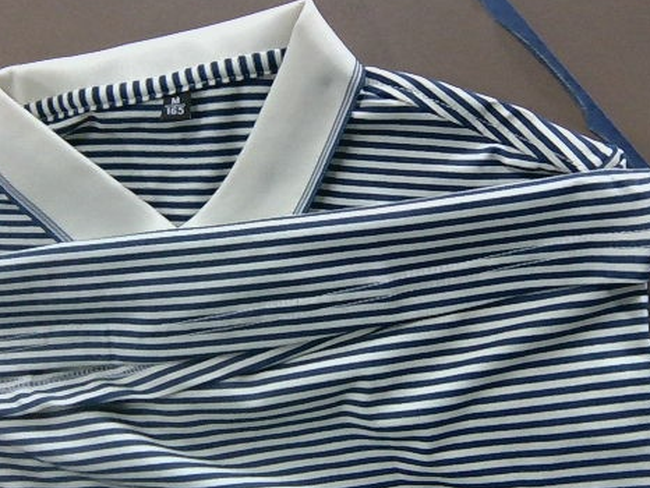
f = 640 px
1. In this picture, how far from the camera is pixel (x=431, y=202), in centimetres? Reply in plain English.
Pixel (x=431, y=202) is at a depth of 27.2 centimetres.
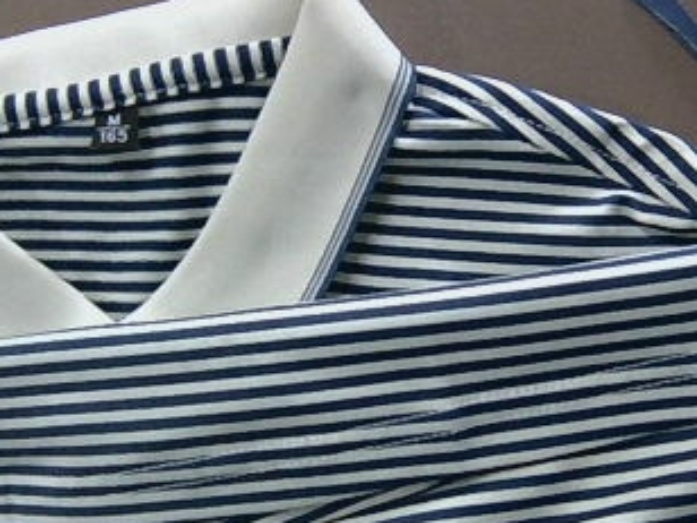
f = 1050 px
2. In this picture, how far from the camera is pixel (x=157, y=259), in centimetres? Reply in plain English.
Pixel (x=157, y=259) is at a depth of 32.0 centimetres.
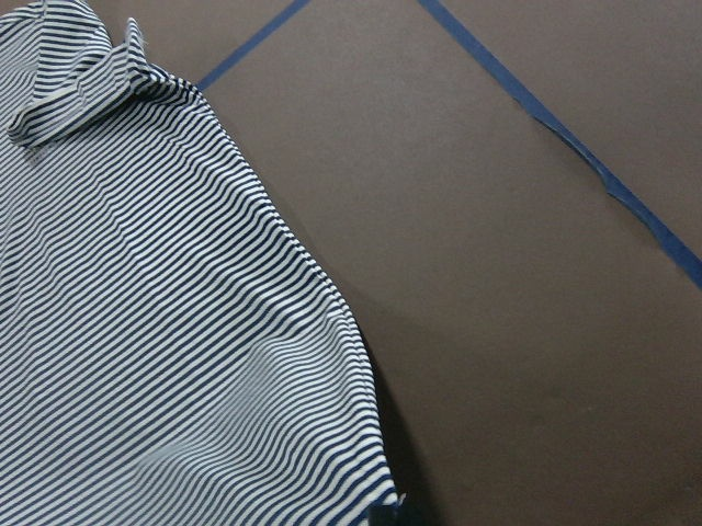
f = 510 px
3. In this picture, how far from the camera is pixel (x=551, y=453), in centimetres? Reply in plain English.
Pixel (x=551, y=453) is at a depth of 26.6 centimetres.
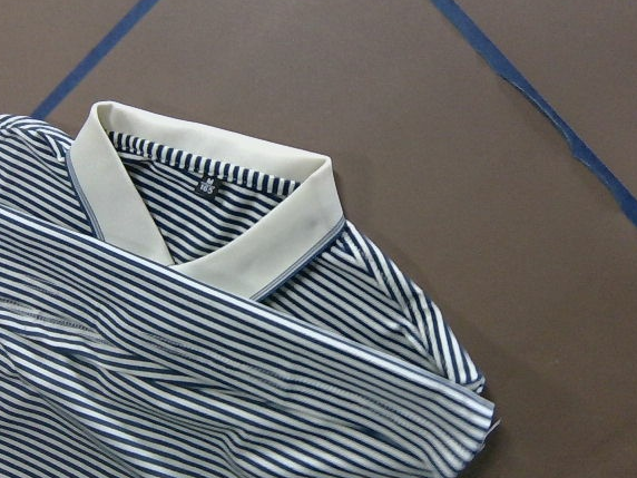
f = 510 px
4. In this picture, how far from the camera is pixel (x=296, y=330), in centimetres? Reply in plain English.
Pixel (x=296, y=330) is at a depth of 29.5 centimetres.
